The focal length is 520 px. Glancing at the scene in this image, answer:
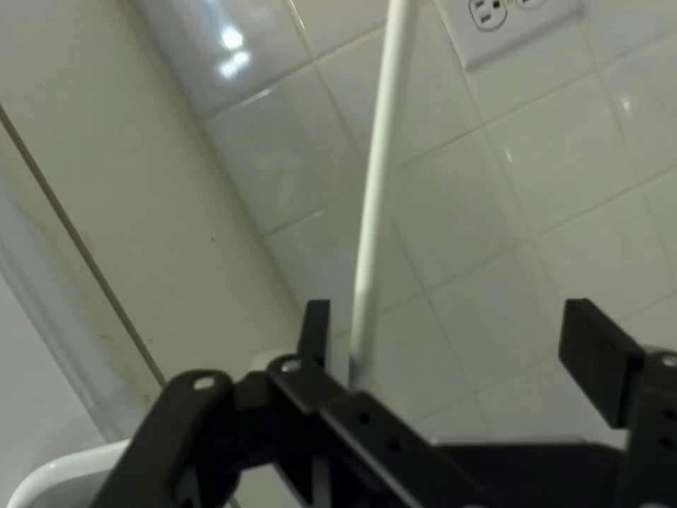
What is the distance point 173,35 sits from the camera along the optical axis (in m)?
0.426

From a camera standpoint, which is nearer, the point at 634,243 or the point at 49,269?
the point at 49,269

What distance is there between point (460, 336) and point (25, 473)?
0.375 meters

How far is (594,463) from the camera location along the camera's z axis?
87 mm

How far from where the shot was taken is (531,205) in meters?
0.456

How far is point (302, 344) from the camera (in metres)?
0.130

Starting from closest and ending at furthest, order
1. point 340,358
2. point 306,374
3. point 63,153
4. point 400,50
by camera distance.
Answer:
point 306,374 < point 63,153 < point 400,50 < point 340,358

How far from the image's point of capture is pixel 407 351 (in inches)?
18.63

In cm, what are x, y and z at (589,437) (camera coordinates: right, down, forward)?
(24.2, 17.7, 49.1)

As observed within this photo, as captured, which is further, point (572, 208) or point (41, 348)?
point (572, 208)

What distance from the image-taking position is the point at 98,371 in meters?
0.161

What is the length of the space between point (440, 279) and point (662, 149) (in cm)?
22.9

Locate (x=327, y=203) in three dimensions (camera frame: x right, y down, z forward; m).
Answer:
(-0.009, -0.044, 0.451)

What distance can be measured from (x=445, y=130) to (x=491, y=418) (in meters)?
0.270

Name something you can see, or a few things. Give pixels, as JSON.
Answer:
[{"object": "white hanger", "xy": [374, 211]}]

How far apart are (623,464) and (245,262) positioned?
0.343 meters

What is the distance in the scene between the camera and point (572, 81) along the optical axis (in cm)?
44.2

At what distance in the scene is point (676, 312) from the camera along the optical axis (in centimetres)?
47.6
